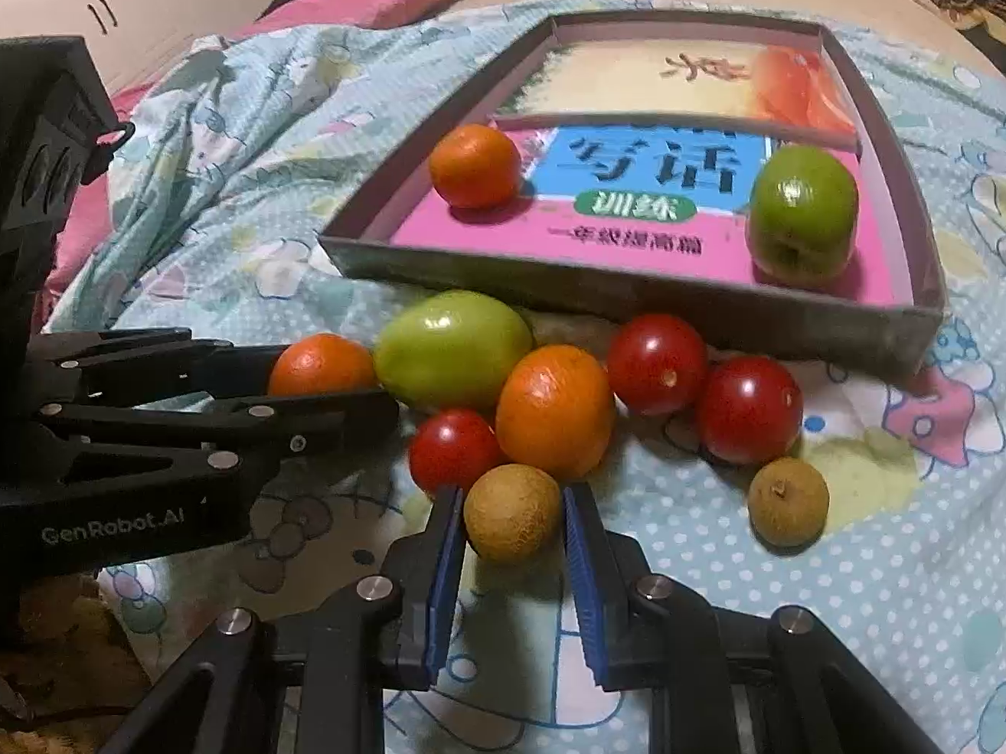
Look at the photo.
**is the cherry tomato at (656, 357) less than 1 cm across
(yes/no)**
no

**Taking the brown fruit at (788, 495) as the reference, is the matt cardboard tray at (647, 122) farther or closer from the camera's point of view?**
farther

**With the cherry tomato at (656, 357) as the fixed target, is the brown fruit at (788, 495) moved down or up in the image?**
up

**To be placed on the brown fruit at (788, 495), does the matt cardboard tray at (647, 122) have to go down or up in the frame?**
down

